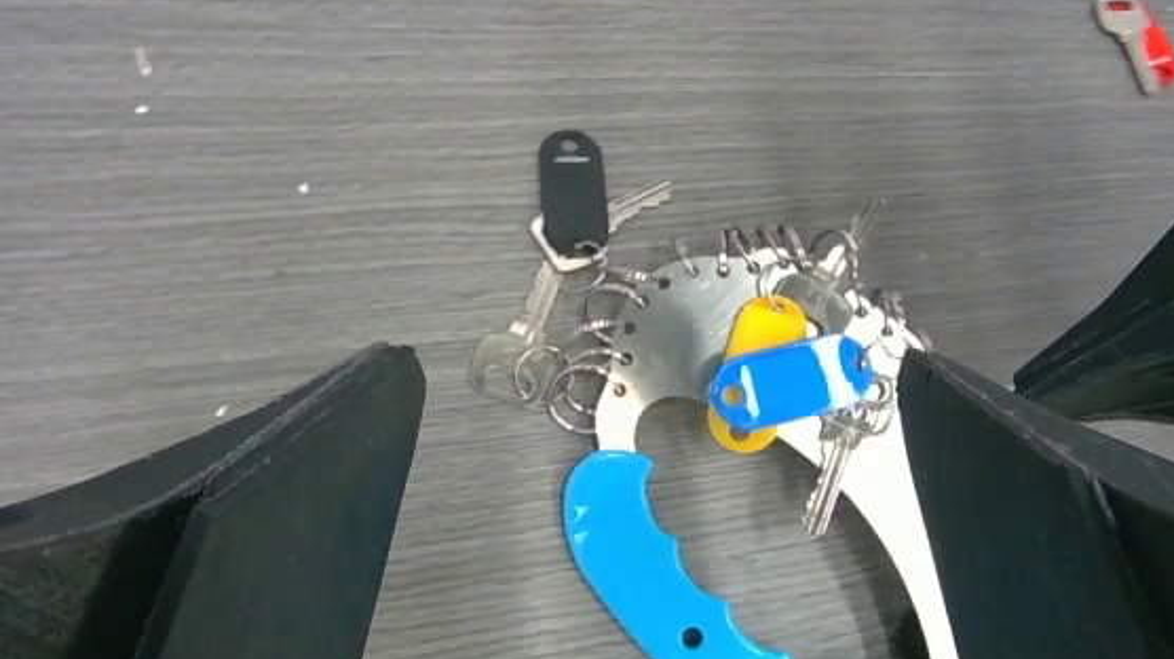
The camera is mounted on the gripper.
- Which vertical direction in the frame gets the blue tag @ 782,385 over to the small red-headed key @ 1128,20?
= up
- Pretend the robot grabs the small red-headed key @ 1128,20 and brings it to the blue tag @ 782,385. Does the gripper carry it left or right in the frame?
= left
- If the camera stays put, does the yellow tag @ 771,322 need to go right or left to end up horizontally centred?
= left
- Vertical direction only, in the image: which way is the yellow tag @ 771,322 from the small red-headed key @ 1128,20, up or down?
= down
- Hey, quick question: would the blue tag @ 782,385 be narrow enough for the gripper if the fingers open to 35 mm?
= yes
